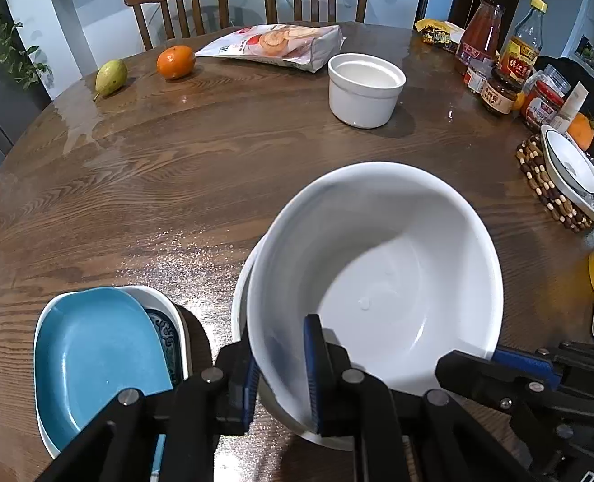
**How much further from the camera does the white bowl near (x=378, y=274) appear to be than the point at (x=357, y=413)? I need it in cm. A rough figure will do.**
8

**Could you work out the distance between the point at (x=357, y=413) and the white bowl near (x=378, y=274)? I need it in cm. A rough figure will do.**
9

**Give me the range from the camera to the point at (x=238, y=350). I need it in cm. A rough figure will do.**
9

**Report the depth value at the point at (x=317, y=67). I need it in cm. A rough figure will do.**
33

